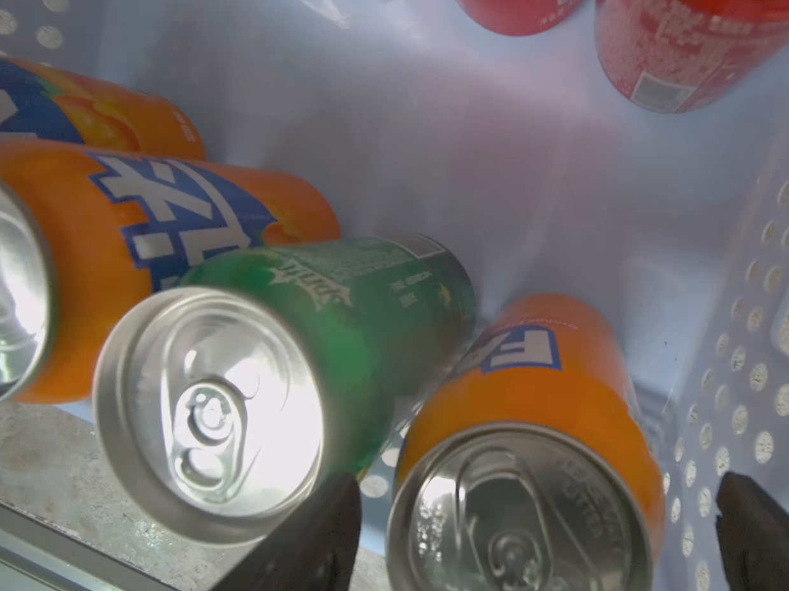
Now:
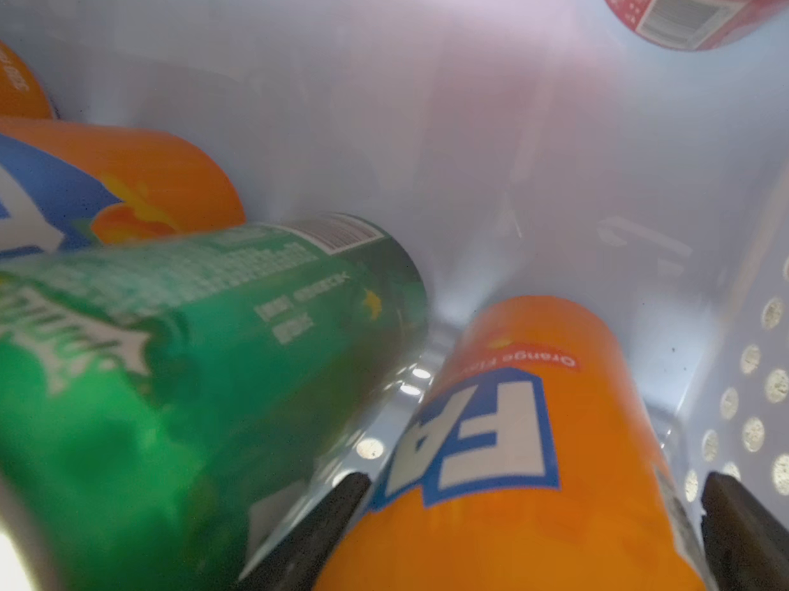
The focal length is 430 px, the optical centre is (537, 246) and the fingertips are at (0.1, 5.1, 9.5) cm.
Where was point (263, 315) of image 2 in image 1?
[393, 289]
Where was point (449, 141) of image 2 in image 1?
[491, 179]
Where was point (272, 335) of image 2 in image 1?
[399, 301]
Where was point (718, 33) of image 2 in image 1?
[686, 103]
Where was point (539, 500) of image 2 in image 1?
[548, 373]
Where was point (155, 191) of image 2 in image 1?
[292, 214]
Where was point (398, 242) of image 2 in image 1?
[454, 256]
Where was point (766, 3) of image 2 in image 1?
[711, 87]
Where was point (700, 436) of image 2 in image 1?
[686, 410]
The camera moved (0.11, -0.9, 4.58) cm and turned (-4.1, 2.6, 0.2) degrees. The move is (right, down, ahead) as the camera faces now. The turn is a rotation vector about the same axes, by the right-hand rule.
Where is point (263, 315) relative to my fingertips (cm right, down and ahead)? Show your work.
Same point in image 1: (393, 289)
Lens distortion: small
With the camera's turn undone = (393, 289) rotated by (4.1, -2.6, -0.2) degrees = (372, 259)
Disparity in x = 372 − 263 = 109 px
Pixels from centre = 372 − 537 = -165 px
Depth = (focal length × move right − pixels from centre × move ahead) / disparity = (430 × 0.11 − (-165) × 4.58) / 109 = (47.3 − (-755.7)) / 109 = 803 / 109 = 7.4 cm
Right of the camera = (x − centre x) × depth / focal length = (263 − 537) × 7.4 / 430 = -4.7 cm
Down from the camera = (y − centre y) × depth / focal length = (315 − 246) × 7.4 / 430 = 1.2 cm
Offset = (right, down, depth) − fingertips = (-4.7, 1.2, 7.4) − (0.1, 5.1, 9.5) = (-4.8, -3.9, -2.1) cm
Between the fingers? no
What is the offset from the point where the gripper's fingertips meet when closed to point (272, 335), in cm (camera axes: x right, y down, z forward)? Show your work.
Same point in image 1: (399, 301)
Lens distortion: small
With the camera's turn undone = (399, 301) rotated by (4.1, -2.6, -0.2) degrees = (378, 271)
Disparity in x = 378 − 272 = 106 px
Pixels from centre = 378 − 537 = -159 px
Depth = (focal length × move right − pixels from centre × move ahead) / disparity = (430 × 0.11 − (-159) × 4.58) / 106 = (47.3 − (-728.22)) / 106 = 775.52 / 106 = 7.3 cm
Right of the camera = (x − centre x) × depth / focal length = (272 − 537) × 7.3 / 430 = -4.5 cm
Down from the camera = (y − centre y) × depth / focal length = (335 − 246) × 7.3 / 430 = 1.5 cm
Offset = (right, down, depth) − fingertips = (-4.5, 1.5, 7.3) − (0.1, 5.1, 9.5) = (-4.6, -3.6, -2.2) cm
Between the fingers? no
